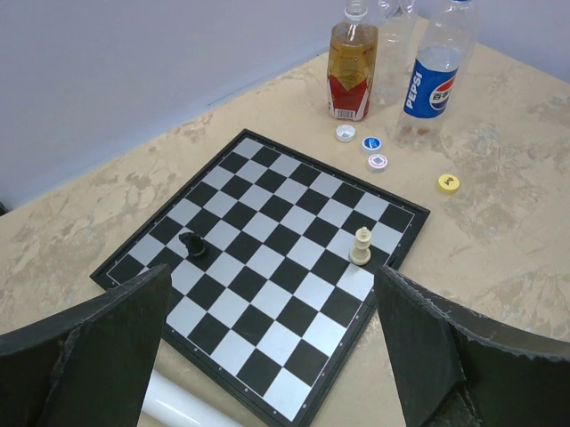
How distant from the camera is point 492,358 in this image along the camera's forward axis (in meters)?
0.063

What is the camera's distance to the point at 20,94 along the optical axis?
47.5 cm

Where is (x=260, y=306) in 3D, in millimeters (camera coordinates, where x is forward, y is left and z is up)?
(396, 34, -103)

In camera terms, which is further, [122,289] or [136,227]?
[136,227]

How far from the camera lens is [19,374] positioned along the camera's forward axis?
0.213 feet

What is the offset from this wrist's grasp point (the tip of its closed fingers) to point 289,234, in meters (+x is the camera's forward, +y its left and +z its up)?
(0.299, -0.007, 0.001)

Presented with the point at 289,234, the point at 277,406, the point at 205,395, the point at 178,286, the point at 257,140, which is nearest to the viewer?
the point at 277,406

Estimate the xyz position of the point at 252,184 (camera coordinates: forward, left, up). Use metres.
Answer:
(0.500, 0.055, 0.046)

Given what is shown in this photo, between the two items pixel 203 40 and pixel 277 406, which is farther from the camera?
pixel 203 40

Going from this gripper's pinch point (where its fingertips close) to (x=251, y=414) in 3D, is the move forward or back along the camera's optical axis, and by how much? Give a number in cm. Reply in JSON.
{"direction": "forward", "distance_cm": 19.8}

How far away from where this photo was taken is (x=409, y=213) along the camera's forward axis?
45.4 cm

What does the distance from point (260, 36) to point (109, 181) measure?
37.5 centimetres

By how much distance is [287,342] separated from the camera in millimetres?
371

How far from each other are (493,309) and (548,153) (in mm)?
287

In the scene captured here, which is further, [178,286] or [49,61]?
[49,61]

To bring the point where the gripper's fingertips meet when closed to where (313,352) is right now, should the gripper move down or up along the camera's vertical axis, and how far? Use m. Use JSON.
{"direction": "down", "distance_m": 0.119}

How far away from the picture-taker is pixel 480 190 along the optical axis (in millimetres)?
492

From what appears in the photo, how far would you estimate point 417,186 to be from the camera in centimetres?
50.4

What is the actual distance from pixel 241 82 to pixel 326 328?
20.18 inches

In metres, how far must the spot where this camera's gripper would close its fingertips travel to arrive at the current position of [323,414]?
0.269

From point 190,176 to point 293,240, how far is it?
21.4 centimetres

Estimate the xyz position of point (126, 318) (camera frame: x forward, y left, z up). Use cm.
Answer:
(10.6, 5.1, -3.2)

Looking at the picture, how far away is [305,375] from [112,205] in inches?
14.80

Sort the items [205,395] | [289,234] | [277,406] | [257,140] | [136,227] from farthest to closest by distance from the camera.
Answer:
1. [257,140]
2. [136,227]
3. [289,234]
4. [205,395]
5. [277,406]

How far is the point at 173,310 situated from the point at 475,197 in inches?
16.80

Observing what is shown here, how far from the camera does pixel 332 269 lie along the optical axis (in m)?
0.415

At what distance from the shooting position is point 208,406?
337 millimetres
